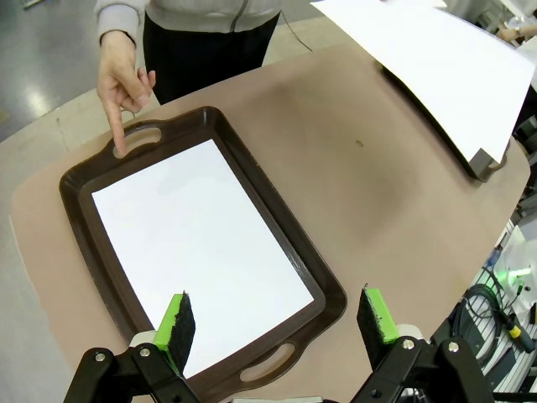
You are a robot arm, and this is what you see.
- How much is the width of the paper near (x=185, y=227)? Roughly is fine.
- 211 millimeters
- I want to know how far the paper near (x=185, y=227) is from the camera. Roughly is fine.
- 423 millimeters
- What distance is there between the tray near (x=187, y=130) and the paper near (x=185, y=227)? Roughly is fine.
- 164 millimeters
